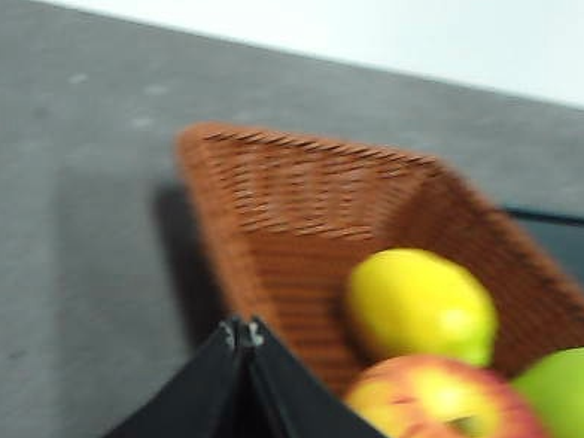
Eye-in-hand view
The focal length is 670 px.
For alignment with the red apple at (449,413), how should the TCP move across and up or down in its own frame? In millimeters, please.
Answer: 67 mm right; 69 mm down
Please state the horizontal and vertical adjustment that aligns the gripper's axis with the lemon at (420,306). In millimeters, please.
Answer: 80 mm right; 79 mm down
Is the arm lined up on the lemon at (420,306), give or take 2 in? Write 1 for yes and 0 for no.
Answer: 0
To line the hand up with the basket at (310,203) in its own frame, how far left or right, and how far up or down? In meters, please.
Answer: 0.043 m right; 0.079 m down
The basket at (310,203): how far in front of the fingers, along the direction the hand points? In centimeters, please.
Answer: 28.9 cm
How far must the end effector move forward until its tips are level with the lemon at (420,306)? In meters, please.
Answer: 0.155 m
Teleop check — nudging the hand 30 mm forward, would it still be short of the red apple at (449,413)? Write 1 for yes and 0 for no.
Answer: 1
